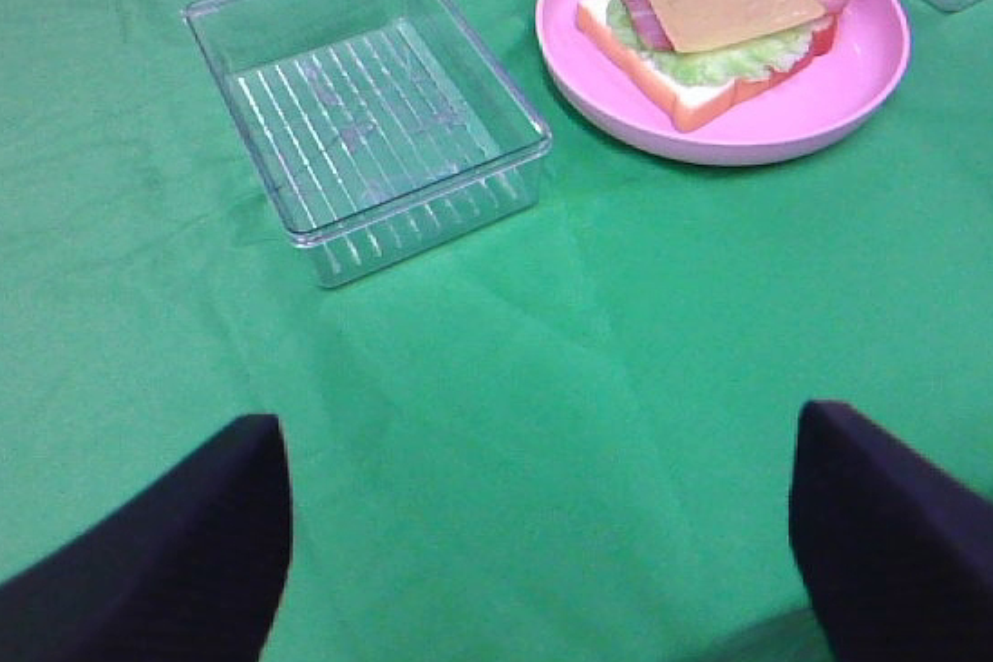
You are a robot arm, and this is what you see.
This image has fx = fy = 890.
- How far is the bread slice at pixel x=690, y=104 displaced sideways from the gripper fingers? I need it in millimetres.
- right 88 millimetres
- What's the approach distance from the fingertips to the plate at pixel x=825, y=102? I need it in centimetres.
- 39.3 centimetres
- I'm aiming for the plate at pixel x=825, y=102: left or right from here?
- right
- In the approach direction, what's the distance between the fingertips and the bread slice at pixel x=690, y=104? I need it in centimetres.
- 37.1 centimetres
